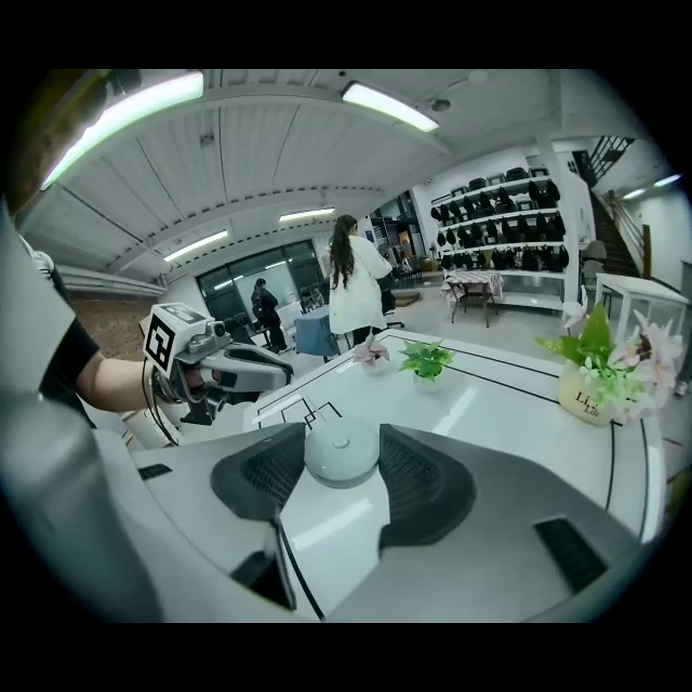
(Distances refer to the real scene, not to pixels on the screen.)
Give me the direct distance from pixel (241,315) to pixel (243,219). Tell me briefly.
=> Around 2.43 metres, point to point.
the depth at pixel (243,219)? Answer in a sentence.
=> I'd say 2.51 metres.
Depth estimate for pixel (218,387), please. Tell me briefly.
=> Maybe 0.16 metres.
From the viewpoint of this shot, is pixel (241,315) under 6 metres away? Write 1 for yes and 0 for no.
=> 1
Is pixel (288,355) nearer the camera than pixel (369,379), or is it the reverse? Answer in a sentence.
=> It looks like pixel (369,379) is nearer.
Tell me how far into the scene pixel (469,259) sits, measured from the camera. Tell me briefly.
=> 2.09 metres, roughly.
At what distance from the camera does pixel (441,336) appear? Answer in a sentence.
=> It's roughly 2.01 metres from the lens.
